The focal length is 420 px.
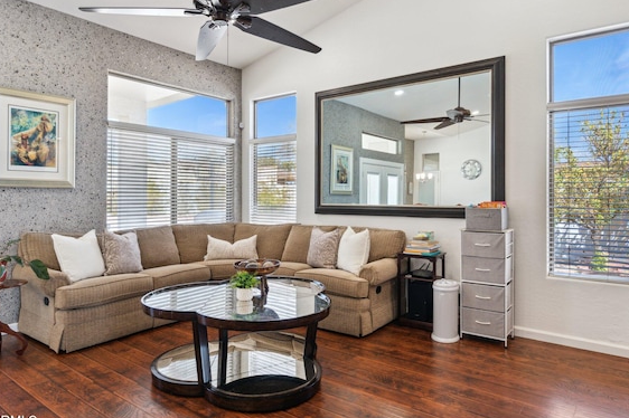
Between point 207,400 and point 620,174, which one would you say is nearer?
point 207,400

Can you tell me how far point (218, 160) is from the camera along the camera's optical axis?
5884 mm

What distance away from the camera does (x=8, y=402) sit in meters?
2.55

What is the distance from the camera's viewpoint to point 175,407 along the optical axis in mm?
2503

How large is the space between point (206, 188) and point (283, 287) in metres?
2.78

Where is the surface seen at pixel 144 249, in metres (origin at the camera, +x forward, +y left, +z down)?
(4.51, 1.80, 0.43)

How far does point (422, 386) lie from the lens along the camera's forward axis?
279cm

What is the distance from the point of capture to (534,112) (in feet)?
12.2

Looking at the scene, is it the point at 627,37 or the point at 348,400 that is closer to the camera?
the point at 348,400

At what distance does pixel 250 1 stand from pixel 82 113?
2.80 metres

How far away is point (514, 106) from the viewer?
3832mm

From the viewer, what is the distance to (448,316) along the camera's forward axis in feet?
12.3

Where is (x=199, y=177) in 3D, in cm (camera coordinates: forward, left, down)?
(563, 153, -43)

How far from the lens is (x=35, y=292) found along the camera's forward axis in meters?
3.68

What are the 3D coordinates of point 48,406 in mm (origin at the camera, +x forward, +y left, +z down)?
(2509, 1565, 1163)

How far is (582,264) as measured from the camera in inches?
141

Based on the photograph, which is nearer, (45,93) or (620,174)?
(620,174)

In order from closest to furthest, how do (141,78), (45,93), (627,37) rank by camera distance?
(627,37)
(45,93)
(141,78)

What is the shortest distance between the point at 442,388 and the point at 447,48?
3164mm

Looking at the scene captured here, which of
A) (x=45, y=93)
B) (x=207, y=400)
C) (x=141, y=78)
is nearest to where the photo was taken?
(x=207, y=400)

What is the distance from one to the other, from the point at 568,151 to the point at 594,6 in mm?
1179

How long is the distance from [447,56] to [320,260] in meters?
2.44

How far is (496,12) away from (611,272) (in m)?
2.49
